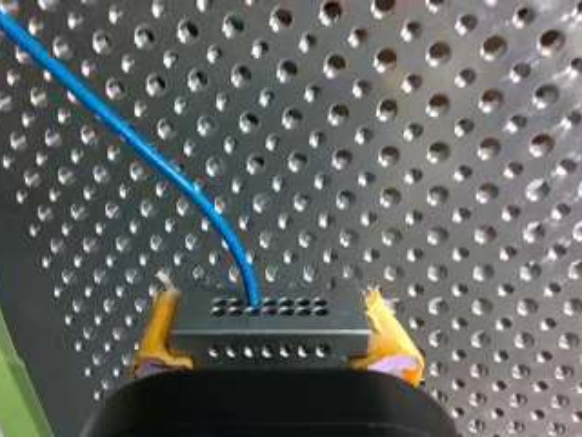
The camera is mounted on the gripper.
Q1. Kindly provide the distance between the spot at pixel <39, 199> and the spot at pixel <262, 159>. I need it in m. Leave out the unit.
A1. 0.125

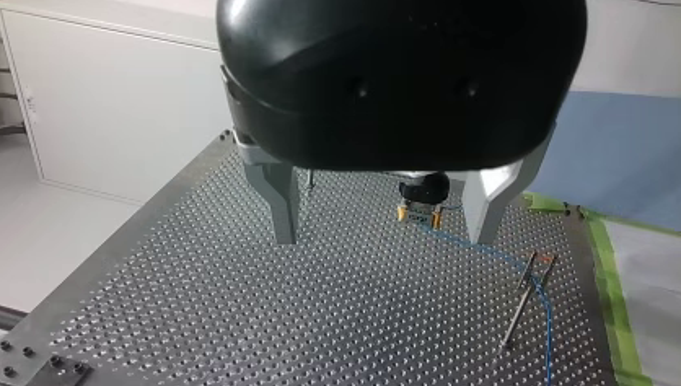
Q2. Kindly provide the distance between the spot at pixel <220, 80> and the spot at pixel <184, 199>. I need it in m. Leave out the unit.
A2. 0.800

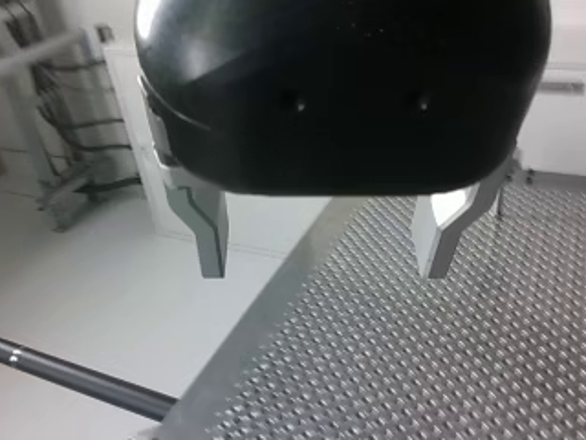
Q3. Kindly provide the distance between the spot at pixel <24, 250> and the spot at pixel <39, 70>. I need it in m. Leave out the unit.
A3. 0.698

